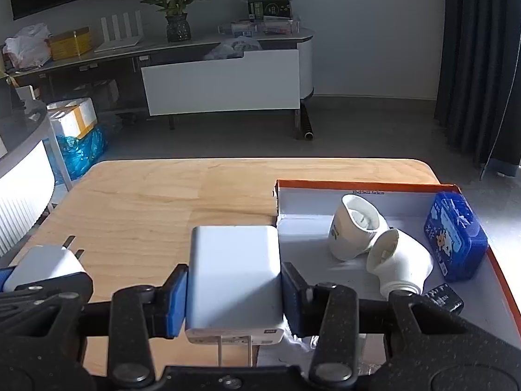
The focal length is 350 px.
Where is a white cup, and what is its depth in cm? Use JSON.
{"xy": [353, 228], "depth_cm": 30.1}
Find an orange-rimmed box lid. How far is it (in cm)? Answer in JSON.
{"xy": [497, 274], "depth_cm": 23.8}
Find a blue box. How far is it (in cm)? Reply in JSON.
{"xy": [456, 237], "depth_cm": 27.8}
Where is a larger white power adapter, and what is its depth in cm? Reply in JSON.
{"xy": [236, 279], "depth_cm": 12.0}
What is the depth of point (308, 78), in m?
1.319
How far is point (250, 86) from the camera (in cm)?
123.2
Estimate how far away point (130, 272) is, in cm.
35.7
